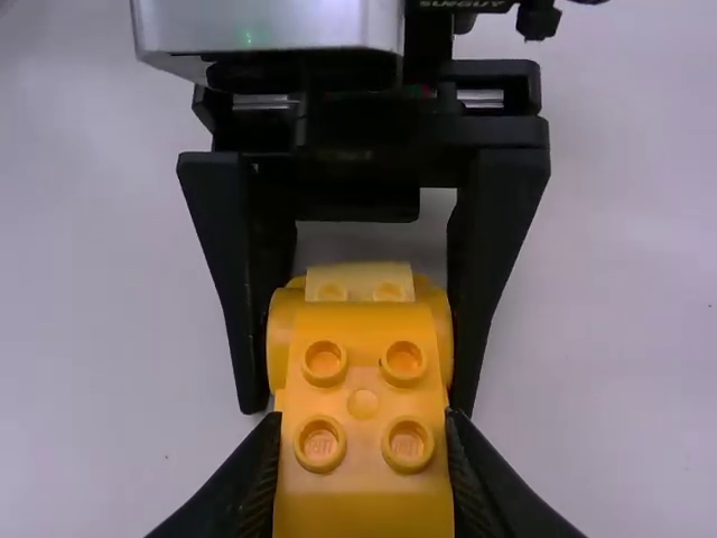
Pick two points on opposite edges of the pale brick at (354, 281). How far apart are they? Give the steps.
Physical size ≈ 2.9 cm
Opposite edges: (305, 281), (413, 281)
Size in the image = 413 − 305 = 108 px
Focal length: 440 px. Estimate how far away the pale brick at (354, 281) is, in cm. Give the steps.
Distance from the camera = focal length × physical size / size in the image = 440 × 2.9 / 108 = 11.8 cm
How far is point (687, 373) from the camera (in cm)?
14.8
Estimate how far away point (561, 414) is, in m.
0.141
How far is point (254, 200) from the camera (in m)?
0.129
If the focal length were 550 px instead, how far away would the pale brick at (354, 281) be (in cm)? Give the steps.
Distance from the camera = focal length × physical size / size in the image = 550 × 2.9 / 108 = 14.8 cm
